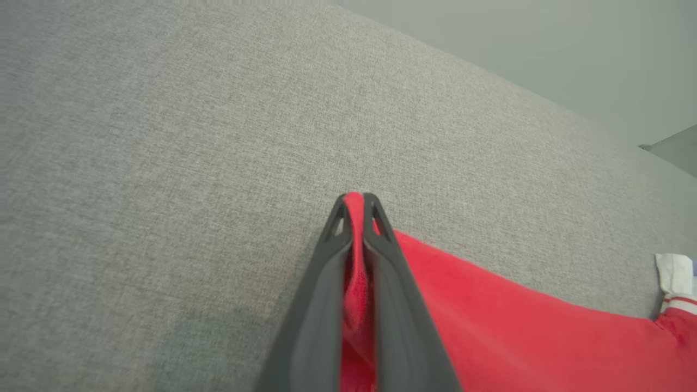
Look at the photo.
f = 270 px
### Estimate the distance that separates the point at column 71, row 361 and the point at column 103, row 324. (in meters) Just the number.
0.015

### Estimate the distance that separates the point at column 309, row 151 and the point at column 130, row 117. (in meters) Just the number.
0.087

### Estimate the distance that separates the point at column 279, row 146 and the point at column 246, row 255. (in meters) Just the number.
0.058

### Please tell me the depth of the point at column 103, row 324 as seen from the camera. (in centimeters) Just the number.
9.2

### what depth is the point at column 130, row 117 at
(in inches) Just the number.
4.9

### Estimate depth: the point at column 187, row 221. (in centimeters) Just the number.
11.3

